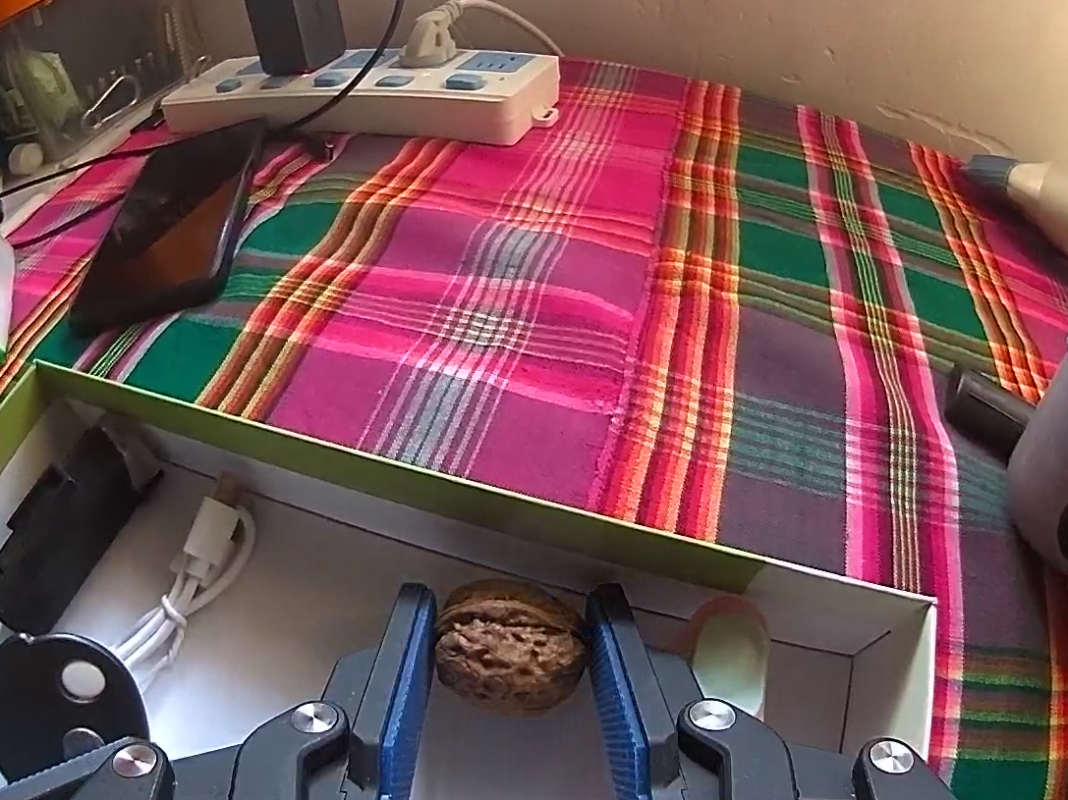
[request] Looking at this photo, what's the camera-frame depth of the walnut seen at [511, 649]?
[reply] Its depth is about 104 mm.
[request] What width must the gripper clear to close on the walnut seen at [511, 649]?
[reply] Best guess: 29 mm.
